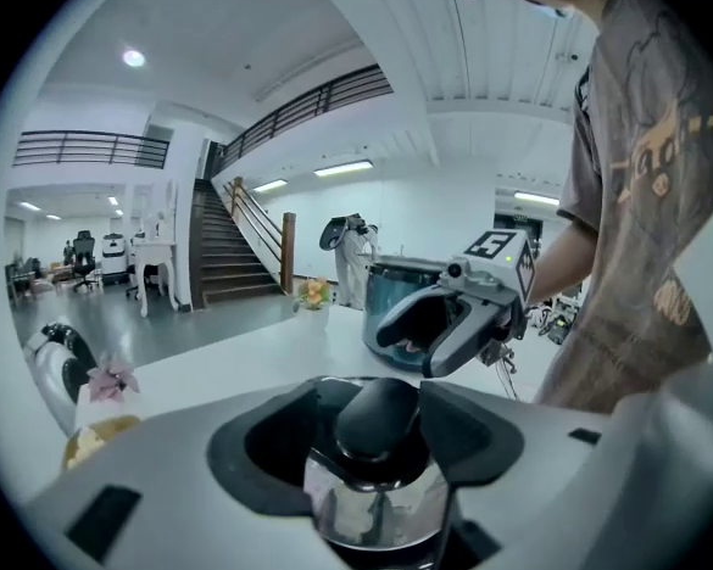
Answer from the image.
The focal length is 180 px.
What's the depth to the spot at pixel (497, 223)?
3.68 m
Find the real distance, not the image one, between the spot at pixel (418, 185) and the spot at pixel (497, 295).
3.41 m
How far does the camera sit from the spot at pixel (408, 363)?
0.32 m
